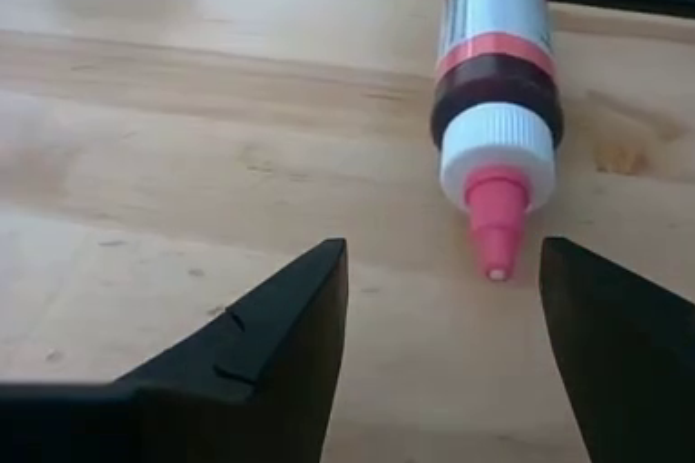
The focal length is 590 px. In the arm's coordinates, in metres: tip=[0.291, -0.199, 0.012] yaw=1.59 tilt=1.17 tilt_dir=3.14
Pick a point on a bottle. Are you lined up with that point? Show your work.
Bottle: at (490, 97)
Going straight down, the gripper lands at: (435, 336)
Offset right in the picture ≈ 0.013 m
Offset up in the picture ≈ 0.048 m
Picture right, in the arm's axes = (cos(yaw), sin(yaw)) = (cos(1.59), sin(1.59)) = (-0.019, 1.000)
Picture up, in the arm's axes = (-sin(yaw), cos(yaw)) = (-1.000, -0.019)
Move = offset right * picture right + offset up * picture up = 0.013 * (-0.019, 1.000) + 0.048 * (-1.000, -0.019) = (-0.048, 0.012) m
New position = tip + move = (0.291, -0.199) + (-0.048, 0.012) = (0.243, -0.187) m
Length of the move = sqrt((-0.048)^2 + 0.012^2) = 0.049 m
Lined up (within 0.02 m)? 0.049 >= 0.02, so no
